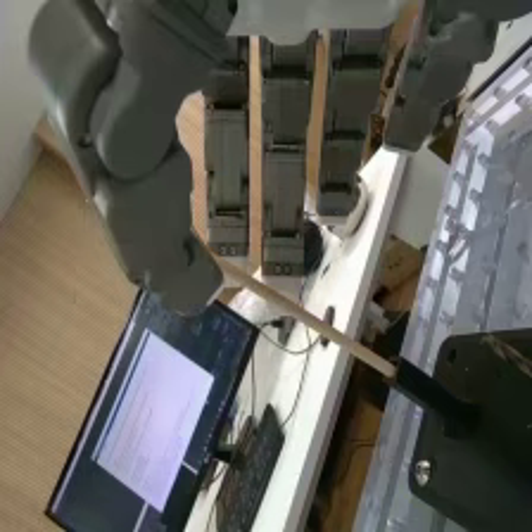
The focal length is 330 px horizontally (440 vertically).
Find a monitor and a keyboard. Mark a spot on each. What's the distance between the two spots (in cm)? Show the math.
Monitor: at (143, 452), depth ≈ 81.7 cm
Keyboard: at (252, 476), depth ≈ 67.0 cm
Offset in the image plane ≈ 28.5 cm
Depth offset = 81.7 − 67.0 = 14.7 cm
Straight-line distance = √(offset in the image plane² + depth offset²) = √(28.5² + 14.7²) = 32.1 cm
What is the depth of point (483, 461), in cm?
14.2
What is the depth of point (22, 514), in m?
2.10
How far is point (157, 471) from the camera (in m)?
0.81
